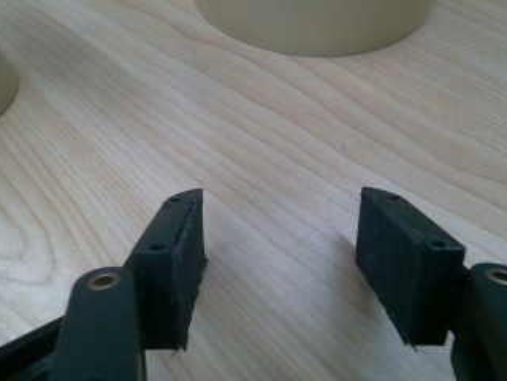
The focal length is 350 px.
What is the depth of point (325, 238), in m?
0.111
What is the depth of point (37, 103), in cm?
14.3
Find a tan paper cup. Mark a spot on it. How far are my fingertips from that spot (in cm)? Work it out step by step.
Where the fingertips would meet: at (280, 210), depth ≈ 11.2 cm
Tan paper cup: at (293, 27), depth ≈ 14.7 cm
Ahead = object depth − fingertip depth = 14.7 − 11.2 = 3.5 cm
Right of the fingertips ≈ 0.9 cm
Down from the fingertips ≈ -7.6 cm
Distance = √(ahead² + right² + down²) = √(3.5² + 0.9² + (-7.6)²) = 8.4 cm
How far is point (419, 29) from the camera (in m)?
0.169
